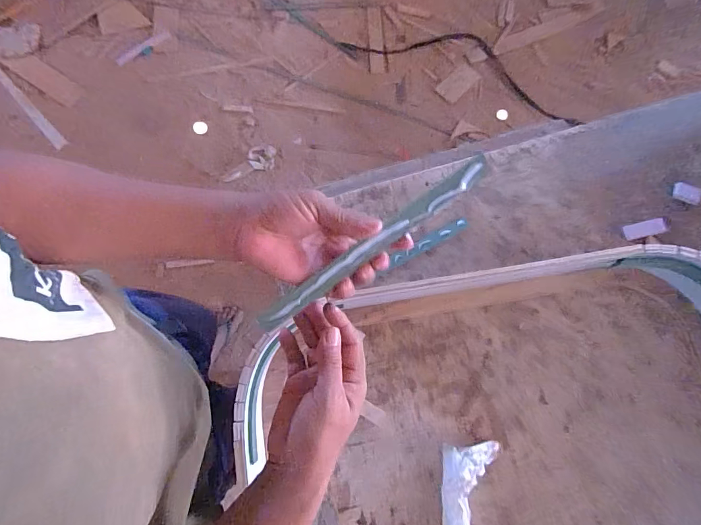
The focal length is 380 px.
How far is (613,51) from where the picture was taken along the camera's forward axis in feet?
4.986

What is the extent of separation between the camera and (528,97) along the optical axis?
4.926ft

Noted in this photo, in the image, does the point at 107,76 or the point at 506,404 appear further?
the point at 107,76

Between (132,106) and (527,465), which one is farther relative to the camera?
(132,106)

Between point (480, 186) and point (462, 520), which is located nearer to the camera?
point (462, 520)

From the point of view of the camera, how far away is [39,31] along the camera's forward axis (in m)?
1.520

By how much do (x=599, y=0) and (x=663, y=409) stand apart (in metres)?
1.750

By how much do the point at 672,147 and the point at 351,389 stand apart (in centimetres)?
66.0

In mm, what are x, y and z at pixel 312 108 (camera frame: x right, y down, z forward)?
(-155, -628, 1565)

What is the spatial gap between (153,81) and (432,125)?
45.15 inches

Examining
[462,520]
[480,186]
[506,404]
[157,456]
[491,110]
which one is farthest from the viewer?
[491,110]

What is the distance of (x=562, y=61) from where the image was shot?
1490mm

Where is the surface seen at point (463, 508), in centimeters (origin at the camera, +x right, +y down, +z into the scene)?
(14.4, 31.4, 48.9)

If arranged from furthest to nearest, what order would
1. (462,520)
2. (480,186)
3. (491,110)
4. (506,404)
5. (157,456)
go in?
1. (491,110)
2. (480,186)
3. (506,404)
4. (462,520)
5. (157,456)

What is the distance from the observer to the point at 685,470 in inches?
21.10

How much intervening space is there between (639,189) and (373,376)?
0.520m

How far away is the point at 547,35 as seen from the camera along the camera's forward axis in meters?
1.523

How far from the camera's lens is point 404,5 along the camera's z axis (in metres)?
1.577

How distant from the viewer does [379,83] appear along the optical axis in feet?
5.152

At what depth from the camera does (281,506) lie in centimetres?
31.9

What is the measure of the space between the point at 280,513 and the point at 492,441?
13.04 inches

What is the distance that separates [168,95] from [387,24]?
0.940 m

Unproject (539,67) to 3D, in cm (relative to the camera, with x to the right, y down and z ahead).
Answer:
(73.9, -76.5, 150.0)
